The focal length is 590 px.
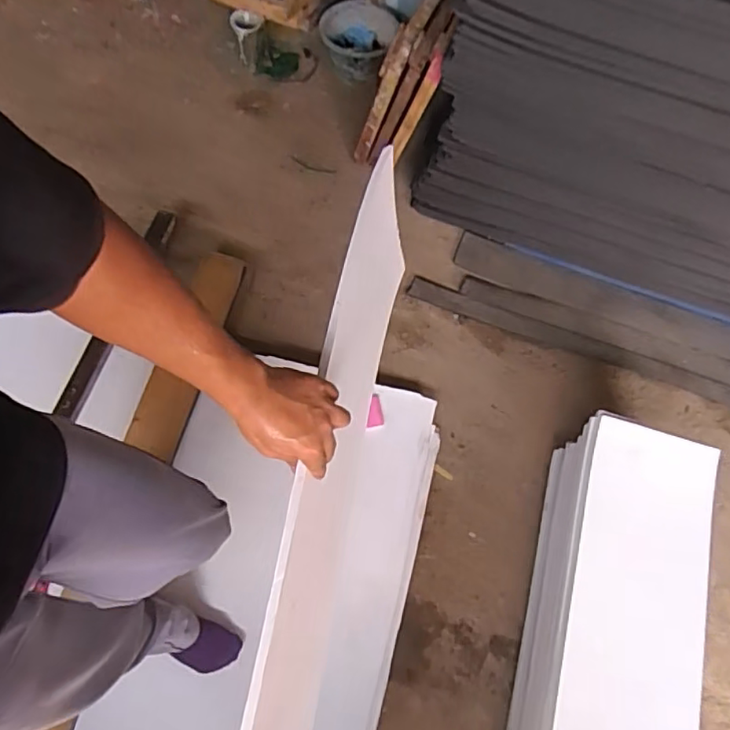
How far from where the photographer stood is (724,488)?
1.470m

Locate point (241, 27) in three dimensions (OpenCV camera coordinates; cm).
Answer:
(-36.7, -100.1, 187.6)

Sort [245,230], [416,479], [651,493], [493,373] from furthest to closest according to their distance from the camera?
[245,230]
[493,373]
[416,479]
[651,493]

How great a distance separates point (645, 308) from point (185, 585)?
1.398 meters

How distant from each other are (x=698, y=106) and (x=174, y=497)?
1.246 m

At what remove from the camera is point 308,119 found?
192.0 centimetres

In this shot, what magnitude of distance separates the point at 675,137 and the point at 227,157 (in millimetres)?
1235

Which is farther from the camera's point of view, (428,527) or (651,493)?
(428,527)

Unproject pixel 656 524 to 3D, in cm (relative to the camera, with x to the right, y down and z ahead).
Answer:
(63.1, 34.8, 124.4)

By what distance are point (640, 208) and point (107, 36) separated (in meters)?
1.647

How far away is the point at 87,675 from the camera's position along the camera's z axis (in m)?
0.770

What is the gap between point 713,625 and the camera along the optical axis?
4.419 ft

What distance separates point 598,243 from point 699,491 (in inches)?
28.00

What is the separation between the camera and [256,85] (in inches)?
76.45

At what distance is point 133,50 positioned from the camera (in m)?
1.932

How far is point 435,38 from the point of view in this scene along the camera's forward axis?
1414mm

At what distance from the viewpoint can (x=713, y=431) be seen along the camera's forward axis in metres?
1.529

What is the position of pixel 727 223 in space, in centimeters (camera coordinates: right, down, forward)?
(85.2, -32.6, 140.8)

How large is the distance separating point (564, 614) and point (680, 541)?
0.298 meters

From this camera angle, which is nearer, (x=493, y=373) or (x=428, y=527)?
(x=428, y=527)

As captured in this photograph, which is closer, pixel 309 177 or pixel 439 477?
pixel 439 477

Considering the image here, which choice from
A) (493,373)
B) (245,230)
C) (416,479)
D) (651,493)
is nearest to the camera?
(651,493)

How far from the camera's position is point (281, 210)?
1.823 m
